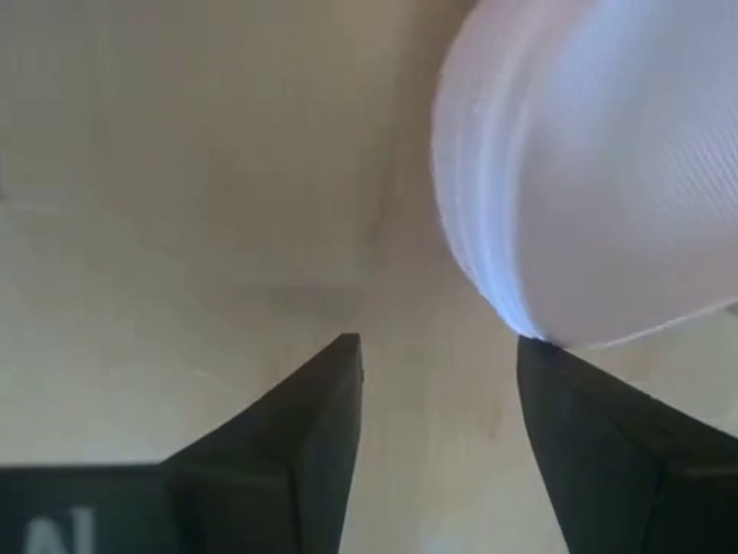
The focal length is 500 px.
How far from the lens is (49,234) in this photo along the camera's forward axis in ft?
0.322

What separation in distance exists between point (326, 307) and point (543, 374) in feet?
0.165

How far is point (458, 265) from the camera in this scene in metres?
0.118

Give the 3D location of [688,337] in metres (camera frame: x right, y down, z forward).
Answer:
(0.097, 0.019, 0.146)

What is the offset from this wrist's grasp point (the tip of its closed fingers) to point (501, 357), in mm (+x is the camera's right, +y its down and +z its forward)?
(19, 4, 27)

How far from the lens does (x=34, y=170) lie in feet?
0.303

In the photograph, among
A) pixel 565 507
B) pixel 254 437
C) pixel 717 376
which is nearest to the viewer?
pixel 254 437

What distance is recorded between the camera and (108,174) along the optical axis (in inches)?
3.74

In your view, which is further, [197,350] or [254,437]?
[197,350]

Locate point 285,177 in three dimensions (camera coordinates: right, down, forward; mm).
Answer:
(-17, -20, 101)

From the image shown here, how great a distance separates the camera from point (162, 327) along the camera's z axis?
111 millimetres

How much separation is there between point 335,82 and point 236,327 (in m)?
0.057

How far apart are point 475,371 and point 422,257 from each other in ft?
0.130

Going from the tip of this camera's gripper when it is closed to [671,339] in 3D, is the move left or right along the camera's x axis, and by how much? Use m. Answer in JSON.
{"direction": "right", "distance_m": 0.073}

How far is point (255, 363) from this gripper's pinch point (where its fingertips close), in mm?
46

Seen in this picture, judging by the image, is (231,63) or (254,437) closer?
(254,437)

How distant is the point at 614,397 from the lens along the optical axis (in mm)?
74

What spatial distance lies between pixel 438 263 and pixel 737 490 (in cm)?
7.7

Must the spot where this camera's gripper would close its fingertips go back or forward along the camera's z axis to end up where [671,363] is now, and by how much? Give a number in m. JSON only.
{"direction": "forward", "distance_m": 0.041}

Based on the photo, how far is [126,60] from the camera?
87 mm

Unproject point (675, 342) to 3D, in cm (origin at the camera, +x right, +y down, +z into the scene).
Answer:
(9.3, 2.0, 14.6)

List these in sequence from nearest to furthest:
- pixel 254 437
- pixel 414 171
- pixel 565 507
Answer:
1. pixel 254 437
2. pixel 565 507
3. pixel 414 171

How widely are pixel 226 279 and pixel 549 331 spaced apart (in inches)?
2.90

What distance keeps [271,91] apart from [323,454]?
0.064m

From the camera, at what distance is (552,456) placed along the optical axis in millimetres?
89

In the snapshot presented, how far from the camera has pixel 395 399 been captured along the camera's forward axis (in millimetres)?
134

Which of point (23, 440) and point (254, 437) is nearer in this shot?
point (254, 437)
